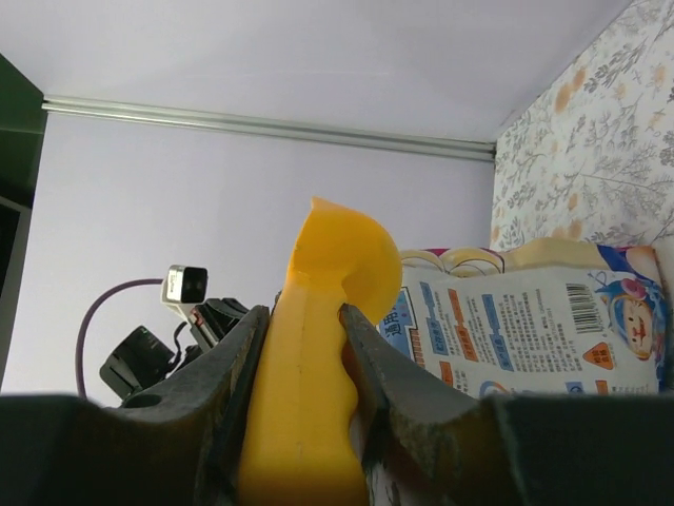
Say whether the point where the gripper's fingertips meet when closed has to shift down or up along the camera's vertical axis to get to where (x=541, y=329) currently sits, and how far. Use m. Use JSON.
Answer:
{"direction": "down", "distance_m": 0.039}

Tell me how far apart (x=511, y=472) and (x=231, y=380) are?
6.2 centimetres

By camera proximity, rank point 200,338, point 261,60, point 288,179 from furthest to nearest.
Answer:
1. point 288,179
2. point 261,60
3. point 200,338

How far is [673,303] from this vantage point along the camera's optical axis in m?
0.398

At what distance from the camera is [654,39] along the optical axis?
0.472 meters

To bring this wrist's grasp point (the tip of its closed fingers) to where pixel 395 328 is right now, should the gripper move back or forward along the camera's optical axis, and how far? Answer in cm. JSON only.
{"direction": "forward", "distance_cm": 17.2}

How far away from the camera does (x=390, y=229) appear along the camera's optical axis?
943 millimetres

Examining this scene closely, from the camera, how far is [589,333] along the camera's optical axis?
1.158 feet

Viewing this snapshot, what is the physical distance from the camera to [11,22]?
2.284 feet

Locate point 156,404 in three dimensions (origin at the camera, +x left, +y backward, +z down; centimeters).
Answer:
(2.8, -6.9, 2.4)

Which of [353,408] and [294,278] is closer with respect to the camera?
[353,408]

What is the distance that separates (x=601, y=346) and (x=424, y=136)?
671 mm

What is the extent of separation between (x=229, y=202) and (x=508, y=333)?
702 mm

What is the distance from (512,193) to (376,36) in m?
0.340

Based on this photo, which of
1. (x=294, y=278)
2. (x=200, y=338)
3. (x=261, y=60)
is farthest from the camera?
(x=261, y=60)

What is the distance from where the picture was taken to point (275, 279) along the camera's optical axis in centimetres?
91.8

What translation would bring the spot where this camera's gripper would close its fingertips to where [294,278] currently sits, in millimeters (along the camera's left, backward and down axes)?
(5, -16, -11)

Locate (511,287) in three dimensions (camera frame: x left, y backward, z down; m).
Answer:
(-0.139, -0.375, 0.028)

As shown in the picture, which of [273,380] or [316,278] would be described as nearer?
[273,380]

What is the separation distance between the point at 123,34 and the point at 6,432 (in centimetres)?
82.2

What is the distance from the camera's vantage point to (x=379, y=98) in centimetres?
81.4

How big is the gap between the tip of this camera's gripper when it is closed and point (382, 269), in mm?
47

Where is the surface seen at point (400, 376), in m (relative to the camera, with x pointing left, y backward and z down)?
(-0.012, -0.086, 0.023)

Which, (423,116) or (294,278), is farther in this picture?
(423,116)

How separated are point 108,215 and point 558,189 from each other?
32.63 inches

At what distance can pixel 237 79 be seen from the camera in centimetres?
79.8

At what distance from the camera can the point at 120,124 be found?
954 millimetres
